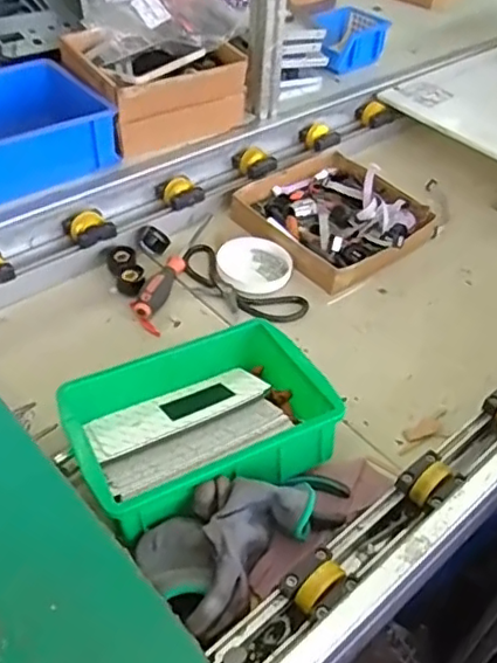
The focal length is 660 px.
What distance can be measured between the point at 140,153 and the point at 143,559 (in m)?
0.593

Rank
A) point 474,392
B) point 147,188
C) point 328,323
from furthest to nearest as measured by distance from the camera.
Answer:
1. point 147,188
2. point 328,323
3. point 474,392

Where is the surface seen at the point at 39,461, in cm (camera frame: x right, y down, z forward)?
(-18.3, 11.4, 58.6)

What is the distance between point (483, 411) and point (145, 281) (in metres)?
0.438

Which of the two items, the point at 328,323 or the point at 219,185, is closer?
the point at 328,323

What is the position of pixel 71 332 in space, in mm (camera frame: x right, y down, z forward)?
(-217, 2, 824)

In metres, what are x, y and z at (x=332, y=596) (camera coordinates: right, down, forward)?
(0.069, 0.218, 0.535)

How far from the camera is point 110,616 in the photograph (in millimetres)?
500

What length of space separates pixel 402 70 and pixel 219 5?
367 mm

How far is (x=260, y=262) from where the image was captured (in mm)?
913

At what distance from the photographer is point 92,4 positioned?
104.4 centimetres

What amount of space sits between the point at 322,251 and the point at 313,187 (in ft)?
0.535

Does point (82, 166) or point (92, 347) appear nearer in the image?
point (92, 347)

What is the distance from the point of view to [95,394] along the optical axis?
68.2 centimetres

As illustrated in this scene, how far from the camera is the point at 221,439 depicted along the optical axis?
0.650m

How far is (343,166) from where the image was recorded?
1072 mm

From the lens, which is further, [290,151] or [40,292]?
[290,151]

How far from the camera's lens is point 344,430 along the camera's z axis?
72.7 cm

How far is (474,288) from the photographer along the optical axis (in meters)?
0.918

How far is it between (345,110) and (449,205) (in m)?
0.261

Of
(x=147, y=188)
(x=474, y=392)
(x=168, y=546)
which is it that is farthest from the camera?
(x=147, y=188)

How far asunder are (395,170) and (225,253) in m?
0.372

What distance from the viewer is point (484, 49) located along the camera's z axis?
52.63 inches
